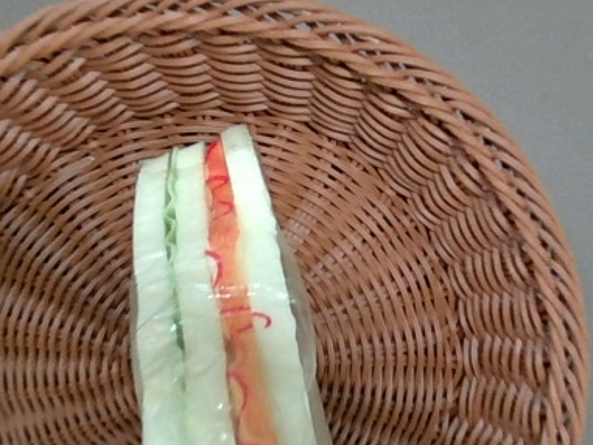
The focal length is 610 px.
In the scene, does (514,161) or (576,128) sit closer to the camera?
(514,161)

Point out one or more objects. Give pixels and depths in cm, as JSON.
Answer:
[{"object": "wedge", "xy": [221, 372], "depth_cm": 16.6}]

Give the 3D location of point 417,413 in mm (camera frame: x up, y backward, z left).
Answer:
(-86, -267, -55)

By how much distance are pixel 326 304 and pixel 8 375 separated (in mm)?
145

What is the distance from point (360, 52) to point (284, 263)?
8.2 centimetres

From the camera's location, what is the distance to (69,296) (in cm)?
26.2

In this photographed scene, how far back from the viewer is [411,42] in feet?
0.904

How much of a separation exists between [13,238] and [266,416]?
159mm

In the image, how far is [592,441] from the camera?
11.25 inches

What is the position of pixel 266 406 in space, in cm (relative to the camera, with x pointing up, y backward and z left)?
(-5.1, -16.2, 0.8)

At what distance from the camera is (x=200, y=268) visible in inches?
7.35

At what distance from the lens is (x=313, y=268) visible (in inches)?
10.37

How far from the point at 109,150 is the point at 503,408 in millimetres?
198

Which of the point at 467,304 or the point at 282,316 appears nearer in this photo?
the point at 282,316

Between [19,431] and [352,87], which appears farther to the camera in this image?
[19,431]

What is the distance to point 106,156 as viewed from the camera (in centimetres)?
26.0

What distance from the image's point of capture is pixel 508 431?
0.242 meters

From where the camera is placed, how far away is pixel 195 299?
0.592 feet
